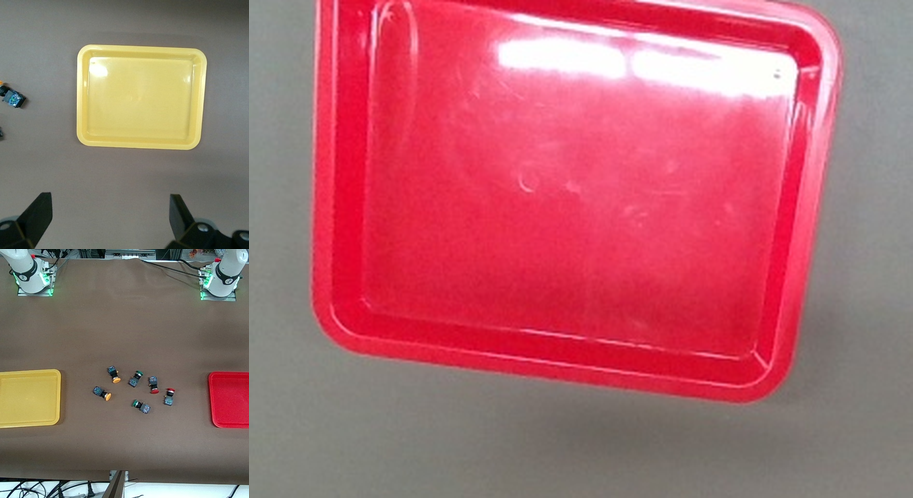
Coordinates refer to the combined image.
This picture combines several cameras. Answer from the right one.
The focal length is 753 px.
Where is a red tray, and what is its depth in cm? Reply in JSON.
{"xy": [565, 179], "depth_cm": 51.8}
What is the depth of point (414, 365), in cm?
54.8
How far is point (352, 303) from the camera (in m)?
0.53
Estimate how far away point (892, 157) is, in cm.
51.7
